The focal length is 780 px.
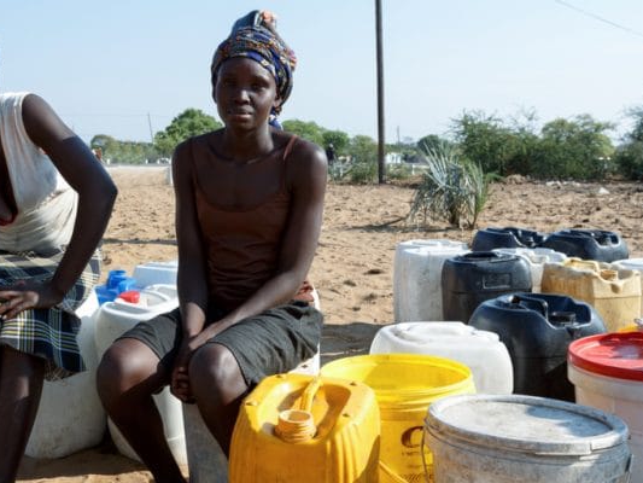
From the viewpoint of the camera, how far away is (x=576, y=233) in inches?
164

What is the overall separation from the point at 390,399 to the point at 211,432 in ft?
1.60

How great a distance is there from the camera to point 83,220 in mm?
2249

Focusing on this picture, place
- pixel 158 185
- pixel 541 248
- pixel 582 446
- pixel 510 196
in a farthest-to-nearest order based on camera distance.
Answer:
pixel 158 185 > pixel 510 196 > pixel 541 248 > pixel 582 446

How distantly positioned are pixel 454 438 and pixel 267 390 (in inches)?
18.6

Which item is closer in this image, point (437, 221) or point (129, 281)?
point (129, 281)

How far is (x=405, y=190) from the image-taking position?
1621 cm

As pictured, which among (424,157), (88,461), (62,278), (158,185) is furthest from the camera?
(158,185)

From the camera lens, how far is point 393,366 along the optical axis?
223 cm

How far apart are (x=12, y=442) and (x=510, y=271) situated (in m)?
2.06

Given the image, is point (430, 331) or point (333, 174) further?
point (333, 174)

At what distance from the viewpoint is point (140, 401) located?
2055mm

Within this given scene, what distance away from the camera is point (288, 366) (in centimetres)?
218

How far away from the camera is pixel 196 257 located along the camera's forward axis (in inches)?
96.0

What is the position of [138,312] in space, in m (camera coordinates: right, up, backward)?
(-0.61, -0.24, -2.57)

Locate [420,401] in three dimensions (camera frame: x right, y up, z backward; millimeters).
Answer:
(239, -387, -1902)

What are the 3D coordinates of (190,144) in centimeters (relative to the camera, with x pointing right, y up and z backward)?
(-43, 32, -252)

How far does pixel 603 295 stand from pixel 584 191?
40.9 feet

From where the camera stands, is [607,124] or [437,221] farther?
[607,124]

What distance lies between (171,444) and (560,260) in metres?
1.98

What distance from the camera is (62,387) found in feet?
8.93

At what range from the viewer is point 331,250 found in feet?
25.2

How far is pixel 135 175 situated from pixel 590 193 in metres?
14.6
